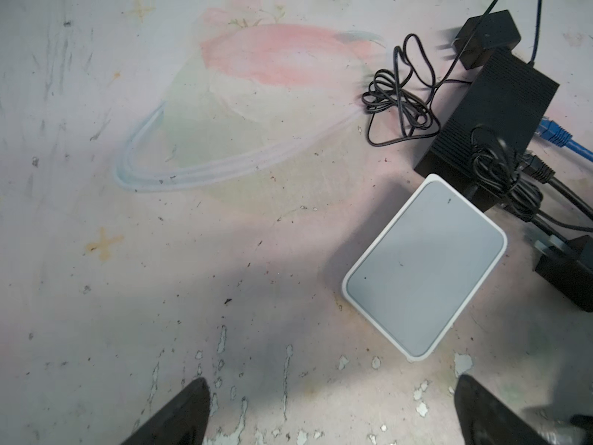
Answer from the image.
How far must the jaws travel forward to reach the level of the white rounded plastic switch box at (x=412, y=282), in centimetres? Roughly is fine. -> ~7 cm
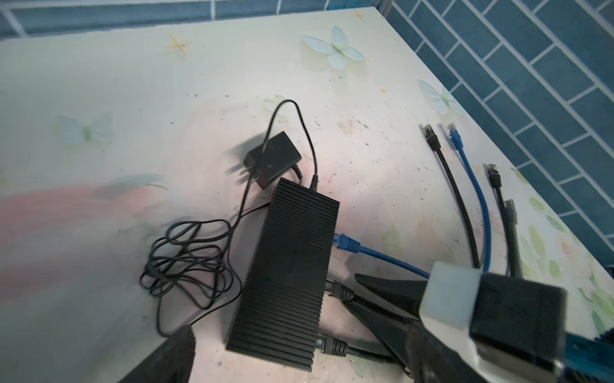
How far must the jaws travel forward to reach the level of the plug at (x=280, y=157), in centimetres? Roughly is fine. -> ~16 cm
